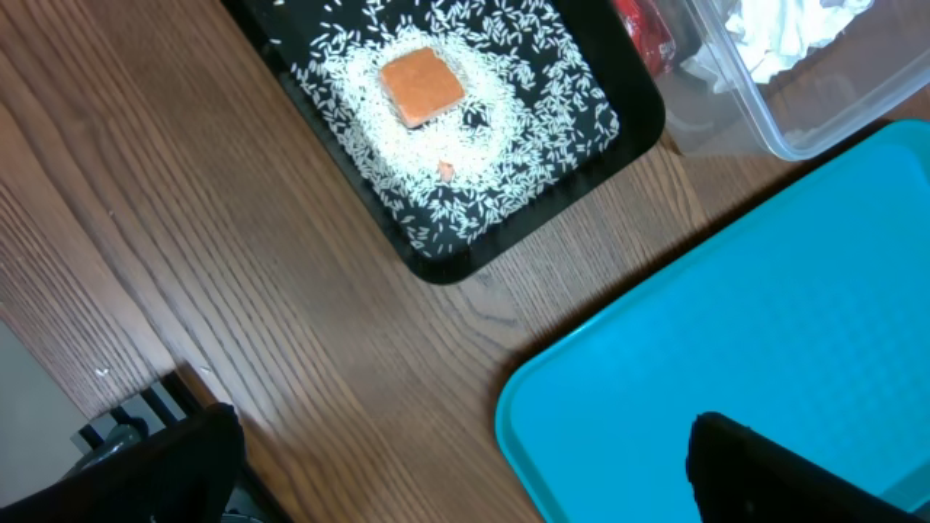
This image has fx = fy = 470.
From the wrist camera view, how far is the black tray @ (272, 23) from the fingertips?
~11.1 inches
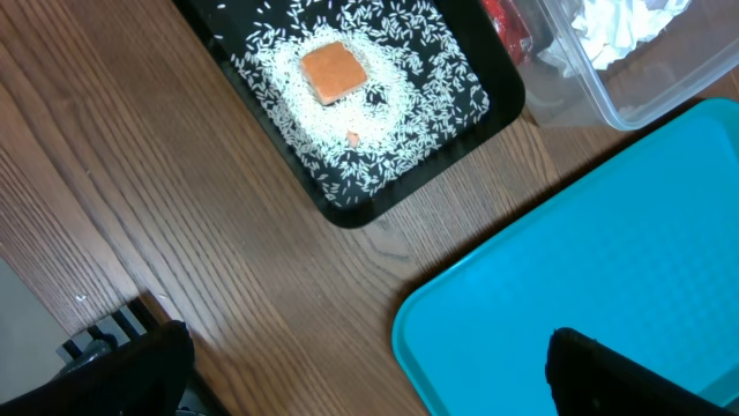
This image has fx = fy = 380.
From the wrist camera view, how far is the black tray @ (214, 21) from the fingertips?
~11.2 inches
